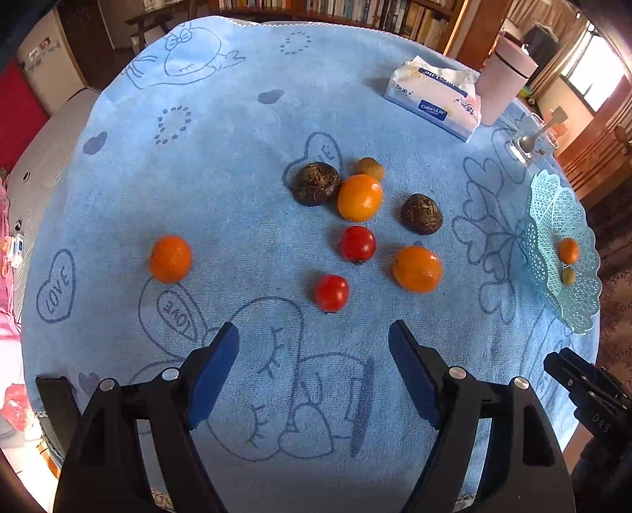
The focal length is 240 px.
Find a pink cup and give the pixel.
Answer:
[506,79]

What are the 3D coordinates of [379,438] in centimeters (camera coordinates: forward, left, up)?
(15.4, -5.3, -14.5)

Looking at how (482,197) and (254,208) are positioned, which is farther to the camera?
(482,197)

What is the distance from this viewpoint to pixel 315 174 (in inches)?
7.51

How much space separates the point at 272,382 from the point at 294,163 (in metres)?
0.194

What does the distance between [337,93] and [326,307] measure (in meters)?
0.260

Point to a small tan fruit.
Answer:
(370, 168)

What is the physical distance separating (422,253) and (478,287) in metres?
0.087

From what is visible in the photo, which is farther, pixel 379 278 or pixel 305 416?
pixel 379 278

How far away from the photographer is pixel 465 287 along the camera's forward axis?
200mm

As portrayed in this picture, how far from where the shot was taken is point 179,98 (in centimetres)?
23.1

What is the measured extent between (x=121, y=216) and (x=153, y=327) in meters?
0.117

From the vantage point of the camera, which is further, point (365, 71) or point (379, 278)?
point (365, 71)

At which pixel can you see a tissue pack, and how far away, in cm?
(435, 99), 22.3 cm

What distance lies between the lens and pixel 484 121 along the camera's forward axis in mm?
273

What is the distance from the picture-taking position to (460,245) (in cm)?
21.1

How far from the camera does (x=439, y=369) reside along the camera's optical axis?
7.3 cm

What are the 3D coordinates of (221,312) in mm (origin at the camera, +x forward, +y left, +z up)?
(180, 73, -41)

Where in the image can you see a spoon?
(531, 144)

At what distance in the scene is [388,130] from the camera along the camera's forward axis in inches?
9.54

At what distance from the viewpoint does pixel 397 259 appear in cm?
18.5
